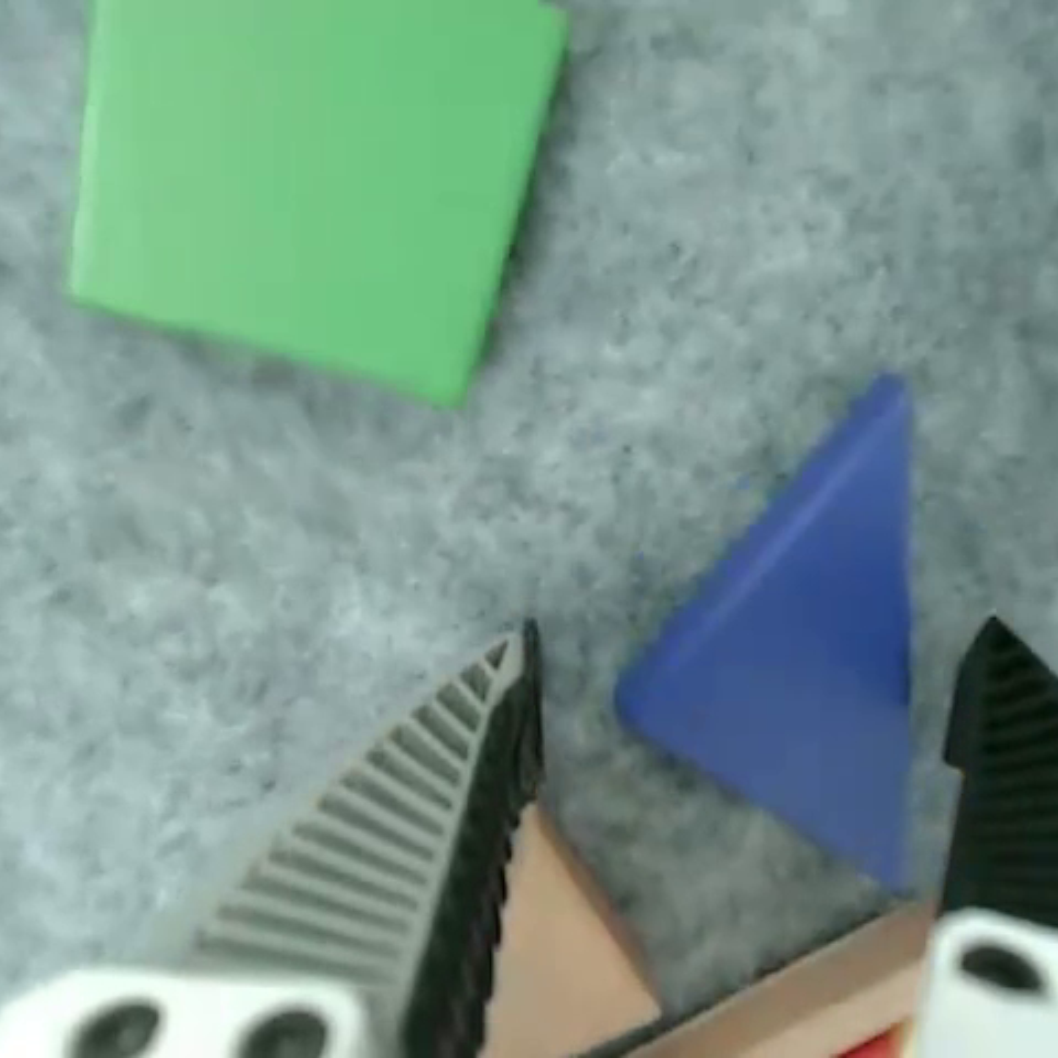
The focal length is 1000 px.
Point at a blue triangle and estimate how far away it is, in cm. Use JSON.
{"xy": [772, 682], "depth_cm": 12.3}
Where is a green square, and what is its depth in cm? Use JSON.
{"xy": [307, 166], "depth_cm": 9.4}
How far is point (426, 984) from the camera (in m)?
0.078
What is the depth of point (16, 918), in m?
0.129
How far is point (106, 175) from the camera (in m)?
0.091
